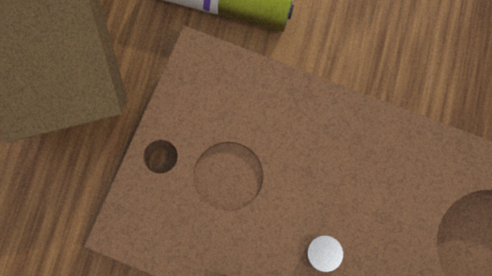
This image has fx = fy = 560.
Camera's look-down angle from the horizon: 78 degrees
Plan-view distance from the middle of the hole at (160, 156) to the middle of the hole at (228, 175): 3.2 centimetres
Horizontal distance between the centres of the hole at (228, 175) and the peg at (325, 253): 5.3 centimetres
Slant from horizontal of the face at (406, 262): 0 degrees
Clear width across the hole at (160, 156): 1.6 centimetres
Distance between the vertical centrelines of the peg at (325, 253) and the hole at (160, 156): 8.4 centimetres
